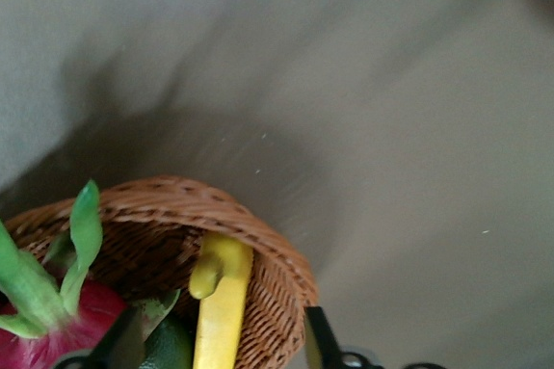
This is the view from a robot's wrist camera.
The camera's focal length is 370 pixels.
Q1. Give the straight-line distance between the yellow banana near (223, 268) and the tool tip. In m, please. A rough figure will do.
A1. Approximately 0.07 meters

